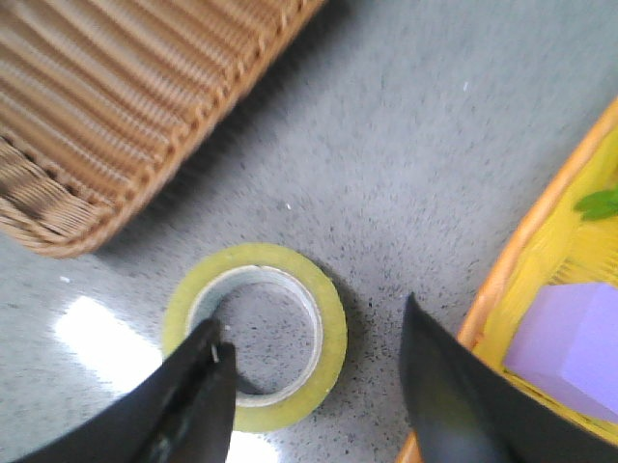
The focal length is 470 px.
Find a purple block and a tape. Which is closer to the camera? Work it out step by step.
Purple block: at (563, 349), depth: about 26.3 cm
Tape: at (252, 262), depth: about 29.2 cm
Comparison: 26.3 < 29.2
Closer: purple block
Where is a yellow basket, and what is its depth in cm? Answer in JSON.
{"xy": [554, 248], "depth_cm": 31.4}
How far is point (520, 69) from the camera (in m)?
0.389
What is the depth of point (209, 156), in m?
0.359
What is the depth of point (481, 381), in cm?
8.1
